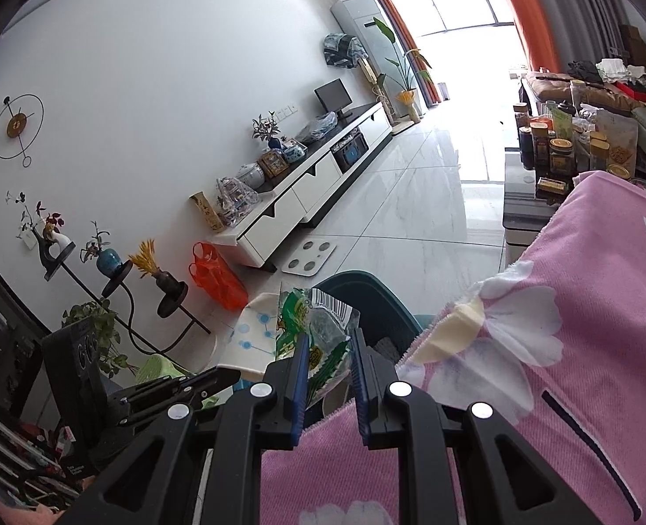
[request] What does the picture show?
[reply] A black two-jawed gripper reaches toward a dark bin with a green and clear plastic package over it, in a tiled living room with a pink floral cloth to the right.
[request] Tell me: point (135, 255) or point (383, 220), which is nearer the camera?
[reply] point (135, 255)
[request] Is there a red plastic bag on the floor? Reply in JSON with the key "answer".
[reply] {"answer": "yes"}
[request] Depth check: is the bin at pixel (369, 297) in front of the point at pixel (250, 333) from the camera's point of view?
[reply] No.
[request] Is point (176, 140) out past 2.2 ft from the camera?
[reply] Yes.
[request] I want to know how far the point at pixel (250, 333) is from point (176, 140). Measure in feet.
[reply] 5.3
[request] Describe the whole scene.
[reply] The view is tilted, showing a bright living room with a shiny tiled floor and a long white and black cabinet against a pale wall. Jars and packages crowd a surface on the right, above a pink cloth with white flowers, while potted plants and a black plant stand are on the left. A black gripper is in the foreground, in front of a dark bin and a green and clear plastic package.
